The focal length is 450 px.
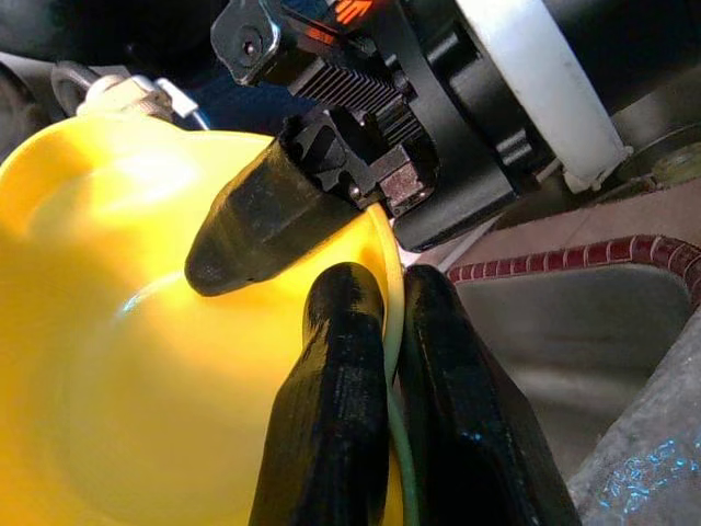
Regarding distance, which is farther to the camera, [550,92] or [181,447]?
[181,447]

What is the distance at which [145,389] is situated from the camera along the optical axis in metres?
0.136

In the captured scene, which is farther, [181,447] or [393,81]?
[181,447]

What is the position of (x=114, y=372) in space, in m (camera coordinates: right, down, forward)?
(-0.075, 0.035, 0.138)

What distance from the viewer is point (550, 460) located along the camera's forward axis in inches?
2.27

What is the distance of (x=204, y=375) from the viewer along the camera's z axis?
0.136m

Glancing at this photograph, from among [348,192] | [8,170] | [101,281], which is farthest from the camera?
[101,281]

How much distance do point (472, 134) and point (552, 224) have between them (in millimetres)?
388

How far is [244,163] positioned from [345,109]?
0.156ft

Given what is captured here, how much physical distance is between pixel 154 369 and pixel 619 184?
679mm

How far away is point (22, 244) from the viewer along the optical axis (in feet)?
0.428

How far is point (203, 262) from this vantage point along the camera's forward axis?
13.6cm

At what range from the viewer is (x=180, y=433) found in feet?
0.422

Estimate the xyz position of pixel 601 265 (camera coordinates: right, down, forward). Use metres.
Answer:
(0.186, 0.003, 0.329)

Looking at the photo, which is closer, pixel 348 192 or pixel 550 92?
pixel 550 92

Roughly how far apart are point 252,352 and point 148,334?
0.037 metres

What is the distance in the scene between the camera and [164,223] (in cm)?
14.3

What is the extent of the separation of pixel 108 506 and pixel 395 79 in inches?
5.16

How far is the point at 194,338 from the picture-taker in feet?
0.465

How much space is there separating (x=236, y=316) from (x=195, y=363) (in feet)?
0.062

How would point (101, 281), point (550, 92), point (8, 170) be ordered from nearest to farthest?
point (550, 92) → point (8, 170) → point (101, 281)

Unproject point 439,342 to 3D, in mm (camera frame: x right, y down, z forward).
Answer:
(13, 12, 68)

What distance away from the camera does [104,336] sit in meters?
0.142
